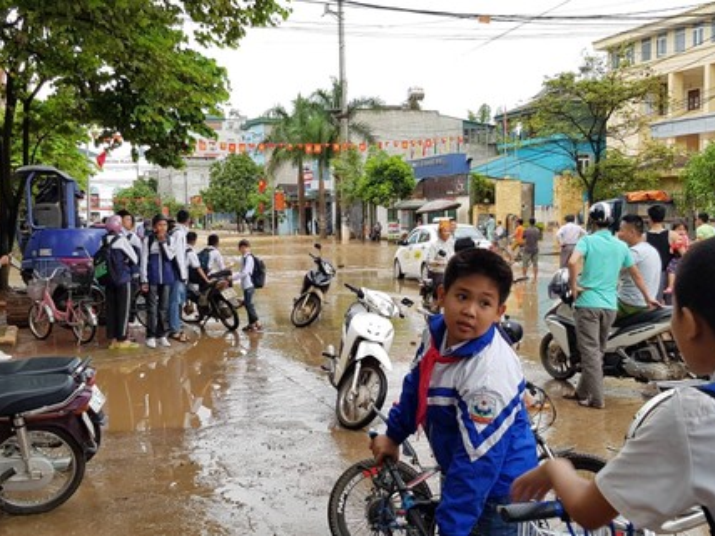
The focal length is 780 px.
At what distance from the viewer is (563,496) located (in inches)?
66.8

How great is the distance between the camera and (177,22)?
11.2 m

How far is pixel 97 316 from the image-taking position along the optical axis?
1158 centimetres

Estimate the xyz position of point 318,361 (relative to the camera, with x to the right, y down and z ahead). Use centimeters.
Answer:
(-48, 114, 948)

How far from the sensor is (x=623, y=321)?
7.26m

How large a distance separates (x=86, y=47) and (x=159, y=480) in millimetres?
7669

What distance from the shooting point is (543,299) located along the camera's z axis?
15313 millimetres

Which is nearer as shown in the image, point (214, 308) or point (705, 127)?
point (214, 308)

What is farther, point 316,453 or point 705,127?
point 705,127

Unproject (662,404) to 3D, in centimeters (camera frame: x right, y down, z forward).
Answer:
(58, 26, 150)

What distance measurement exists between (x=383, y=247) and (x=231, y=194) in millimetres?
35053

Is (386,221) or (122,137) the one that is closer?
(122,137)

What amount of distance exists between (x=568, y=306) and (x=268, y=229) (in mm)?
62972

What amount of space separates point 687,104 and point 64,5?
3849 cm

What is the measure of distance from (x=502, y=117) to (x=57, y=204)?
4303 cm

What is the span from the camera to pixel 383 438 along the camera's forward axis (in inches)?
121

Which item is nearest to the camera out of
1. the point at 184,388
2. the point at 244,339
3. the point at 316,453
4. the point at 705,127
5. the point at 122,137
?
the point at 316,453

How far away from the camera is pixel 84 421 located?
4.67 meters

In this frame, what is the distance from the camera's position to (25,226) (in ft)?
49.7

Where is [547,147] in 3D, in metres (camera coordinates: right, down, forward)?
(9.91, -6.29, 40.85)

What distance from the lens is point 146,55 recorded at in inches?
453

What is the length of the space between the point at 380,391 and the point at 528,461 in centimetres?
355

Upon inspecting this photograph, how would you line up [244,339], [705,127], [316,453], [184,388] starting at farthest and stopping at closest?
[705,127], [244,339], [184,388], [316,453]
